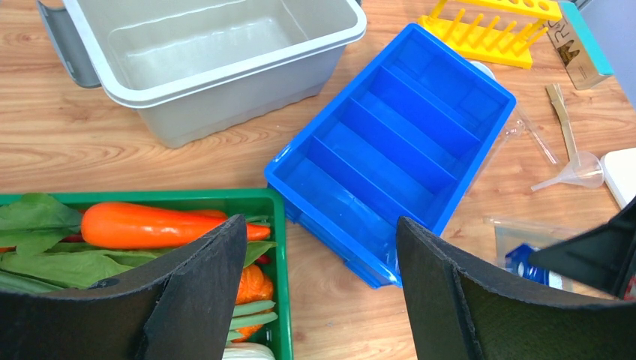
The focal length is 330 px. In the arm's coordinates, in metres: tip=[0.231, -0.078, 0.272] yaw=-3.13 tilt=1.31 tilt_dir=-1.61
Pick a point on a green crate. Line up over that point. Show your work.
Green crate: pixel (248, 202)
Spot straight below the gripper: (283, 278)
Error right in the picture ~ -0.043 m
Error up in the picture ~ 0.085 m
Picture right, in the arm's axes = (cos(yaw), sin(yaw)) = (cos(-3.13), sin(-3.13)) = (-1.000, -0.012)
Picture up, in the arm's axes = (-sin(yaw), cos(yaw)) = (0.012, -1.000)
Move = error right * picture right + error up * picture up = -0.043 * (-1.000, -0.012) + 0.085 * (0.012, -1.000) = (0.044, -0.084) m
Goal = tip + move = (0.231, -0.078) + (0.044, -0.084) = (0.275, -0.162) m
Distance to move = sqrt(0.044**2 + (-0.084)**2) = 0.095 m
Lined up before moving (within 0.02 m)? 0.095 >= 0.02, so no
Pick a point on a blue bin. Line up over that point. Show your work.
Blue bin: pixel (380, 163)
Spot straight below the gripper: (283, 278)
Error right in the picture ~ 0.138 m
Error up in the picture ~ 0.176 m
Picture right, in the arm's axes = (cos(yaw), sin(yaw)) = (cos(-3.13), sin(-3.13)) = (-1.000, -0.012)
Picture up, in the arm's axes = (-sin(yaw), cos(yaw)) = (0.012, -1.000)
Move = error right * picture right + error up * picture up = 0.138 * (-1.000, -0.012) + 0.176 * (0.012, -1.000) = (-0.136, -0.178) m
Goal = tip + move = (0.231, -0.078) + (-0.136, -0.178) = (0.095, -0.256) m
Distance to move = sqrt((-0.136)**2 + (-0.178)**2) = 0.224 m
Lined up before moving (within 0.02 m)? 0.224 >= 0.02, so no
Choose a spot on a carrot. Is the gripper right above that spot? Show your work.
Carrot: pixel (122, 225)
Spot straight below the gripper: (283, 278)
Error right in the picture ~ -0.155 m
Error up in the picture ~ 0.040 m
Picture right, in the arm's axes = (cos(yaw), sin(yaw)) = (cos(-3.13), sin(-3.13)) = (-1.000, -0.012)
Picture up, in the arm's axes = (-sin(yaw), cos(yaw)) = (0.012, -1.000)
Move = error right * picture right + error up * picture up = -0.155 * (-1.000, -0.012) + 0.040 * (0.012, -1.000) = (0.155, -0.038) m
Goal = tip + move = (0.231, -0.078) + (0.155, -0.038) = (0.386, -0.116) m
Distance to move = sqrt(0.155**2 + (-0.038)**2) = 0.160 m
Lined up (within 0.02 m)? 0.160 >= 0.02, so no
